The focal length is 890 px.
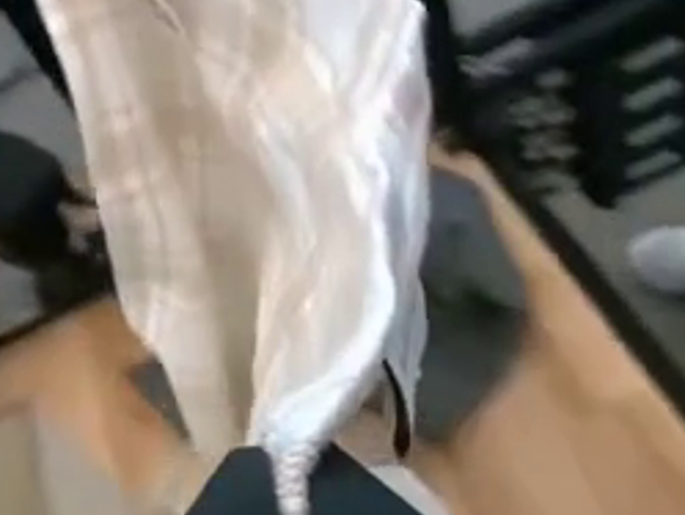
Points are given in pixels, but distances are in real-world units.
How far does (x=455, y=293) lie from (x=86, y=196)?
316 mm

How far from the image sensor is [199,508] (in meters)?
0.084

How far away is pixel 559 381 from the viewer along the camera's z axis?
628mm

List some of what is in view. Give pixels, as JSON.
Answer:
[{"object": "towel", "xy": [240, 141]}]

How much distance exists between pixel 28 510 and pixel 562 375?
0.366m

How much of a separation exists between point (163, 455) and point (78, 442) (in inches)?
3.16

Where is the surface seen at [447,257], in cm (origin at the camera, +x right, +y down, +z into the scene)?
(6.9, 0.1, 64.2)

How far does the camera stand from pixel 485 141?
788 millimetres

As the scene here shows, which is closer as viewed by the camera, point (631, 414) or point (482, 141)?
point (631, 414)

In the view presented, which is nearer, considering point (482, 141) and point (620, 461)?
point (620, 461)

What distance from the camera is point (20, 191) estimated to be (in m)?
0.662

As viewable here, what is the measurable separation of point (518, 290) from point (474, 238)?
4.7 centimetres

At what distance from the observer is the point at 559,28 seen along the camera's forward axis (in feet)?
2.626

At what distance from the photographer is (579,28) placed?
79.1 cm

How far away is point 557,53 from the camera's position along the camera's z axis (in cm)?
78.4

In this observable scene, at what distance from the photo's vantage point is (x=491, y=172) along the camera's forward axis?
0.765 metres

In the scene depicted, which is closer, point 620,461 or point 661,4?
point 620,461

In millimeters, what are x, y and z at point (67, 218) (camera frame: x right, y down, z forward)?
(-225, -32, 707)
